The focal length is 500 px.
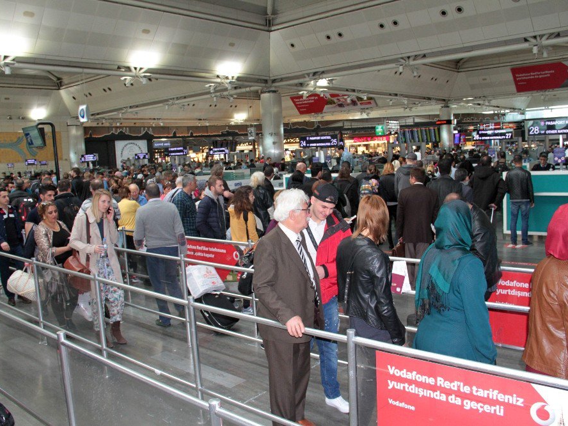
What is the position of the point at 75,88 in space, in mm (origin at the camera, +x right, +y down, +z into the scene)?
(-11498, -6875, 28085)

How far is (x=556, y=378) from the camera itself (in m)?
1.82

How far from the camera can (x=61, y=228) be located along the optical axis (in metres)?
6.28

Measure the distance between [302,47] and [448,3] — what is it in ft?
18.6

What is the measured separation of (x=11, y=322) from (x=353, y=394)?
111 inches

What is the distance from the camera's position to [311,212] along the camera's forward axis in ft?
12.4

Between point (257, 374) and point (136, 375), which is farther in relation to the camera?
point (257, 374)

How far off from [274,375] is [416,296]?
3.23 ft

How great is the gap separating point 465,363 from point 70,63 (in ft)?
54.0

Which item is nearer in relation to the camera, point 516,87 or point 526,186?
point 526,186

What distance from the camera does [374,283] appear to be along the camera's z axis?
3008 millimetres

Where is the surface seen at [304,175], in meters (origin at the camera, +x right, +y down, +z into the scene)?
(0.33, -0.62, 8.31)

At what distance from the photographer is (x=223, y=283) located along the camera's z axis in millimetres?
5845

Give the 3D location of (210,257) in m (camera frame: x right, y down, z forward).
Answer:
(-0.95, 0.58, 6.55)

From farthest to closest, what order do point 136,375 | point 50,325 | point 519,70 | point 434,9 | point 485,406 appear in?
point 519,70, point 434,9, point 50,325, point 136,375, point 485,406

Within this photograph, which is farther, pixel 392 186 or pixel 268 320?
pixel 392 186

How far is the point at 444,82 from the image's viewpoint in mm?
29395

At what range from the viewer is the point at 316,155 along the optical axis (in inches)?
782

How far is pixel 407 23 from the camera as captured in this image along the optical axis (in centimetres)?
1525

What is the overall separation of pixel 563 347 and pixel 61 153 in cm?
3487

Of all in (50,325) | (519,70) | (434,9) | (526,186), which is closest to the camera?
(50,325)

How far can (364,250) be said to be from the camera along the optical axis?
302cm

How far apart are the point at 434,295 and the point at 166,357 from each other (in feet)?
10.0
